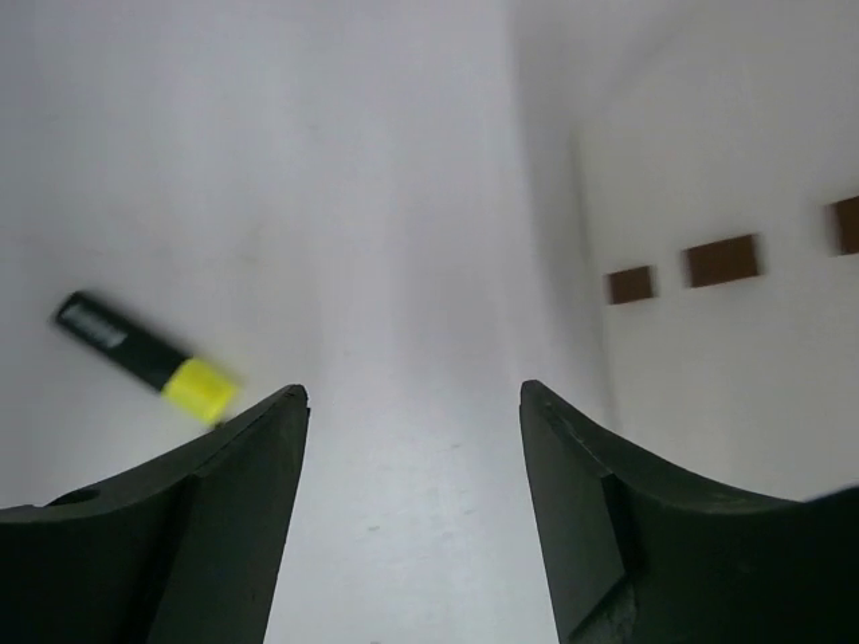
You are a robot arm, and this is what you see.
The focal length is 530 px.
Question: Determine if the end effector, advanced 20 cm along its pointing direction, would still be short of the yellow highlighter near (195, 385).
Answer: Nope.

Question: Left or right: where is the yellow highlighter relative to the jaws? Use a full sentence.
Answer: To line up with the yellow highlighter, the gripper must shift left.

